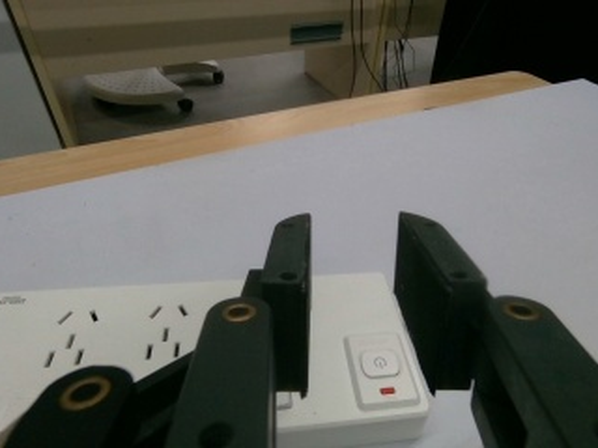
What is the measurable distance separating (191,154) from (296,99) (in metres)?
1.536

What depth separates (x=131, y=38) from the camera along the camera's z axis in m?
1.227

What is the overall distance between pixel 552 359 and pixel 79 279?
0.883ft

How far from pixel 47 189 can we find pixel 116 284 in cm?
12.8

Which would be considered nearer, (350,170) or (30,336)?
(30,336)

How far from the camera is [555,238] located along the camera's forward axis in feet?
1.004

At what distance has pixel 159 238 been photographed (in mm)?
291

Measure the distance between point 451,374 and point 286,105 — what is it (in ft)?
5.957

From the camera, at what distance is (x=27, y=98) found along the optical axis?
119.9 centimetres

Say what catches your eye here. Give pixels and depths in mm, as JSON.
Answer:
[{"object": "power button", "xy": [378, 366], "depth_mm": 191}]

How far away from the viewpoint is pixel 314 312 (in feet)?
0.708

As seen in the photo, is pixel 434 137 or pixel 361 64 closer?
pixel 434 137

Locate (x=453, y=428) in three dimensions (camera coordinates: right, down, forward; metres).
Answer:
(0.076, 0.101, 0.196)

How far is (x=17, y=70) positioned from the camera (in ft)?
3.770

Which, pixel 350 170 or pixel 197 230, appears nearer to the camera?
pixel 197 230

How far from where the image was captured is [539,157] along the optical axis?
1.302 feet

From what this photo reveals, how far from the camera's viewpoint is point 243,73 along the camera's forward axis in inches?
81.45

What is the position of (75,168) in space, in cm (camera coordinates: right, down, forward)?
(-20.7, -5.1, 38.1)
